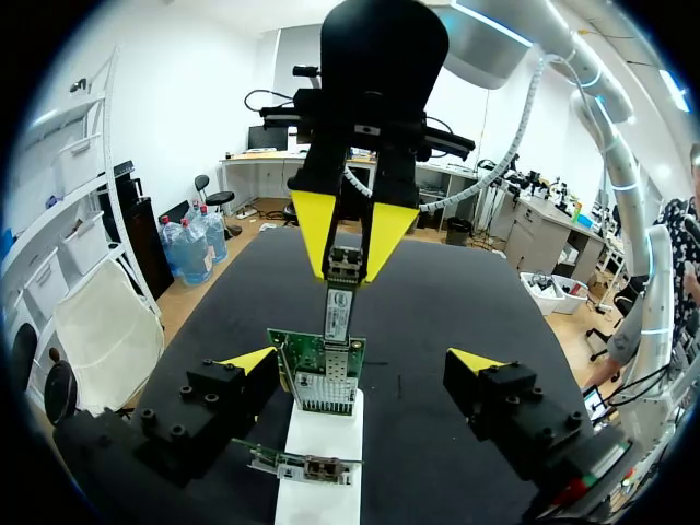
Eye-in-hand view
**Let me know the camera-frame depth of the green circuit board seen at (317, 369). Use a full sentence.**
The green circuit board seen at (317, 369) lies at roughly 0.159 metres from the camera.

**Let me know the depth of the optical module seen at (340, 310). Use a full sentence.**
The optical module seen at (340, 310) lies at roughly 0.112 metres from the camera.

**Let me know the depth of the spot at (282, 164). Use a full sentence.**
The spot at (282, 164) lies at roughly 2.760 metres from the camera.

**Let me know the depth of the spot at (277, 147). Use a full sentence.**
The spot at (277, 147) lies at roughly 2.624 metres from the camera.

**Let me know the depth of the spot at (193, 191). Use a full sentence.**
The spot at (193, 191) lies at roughly 1.836 metres from the camera.

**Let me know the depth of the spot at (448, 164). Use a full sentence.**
The spot at (448, 164) lies at roughly 2.315 metres from the camera.

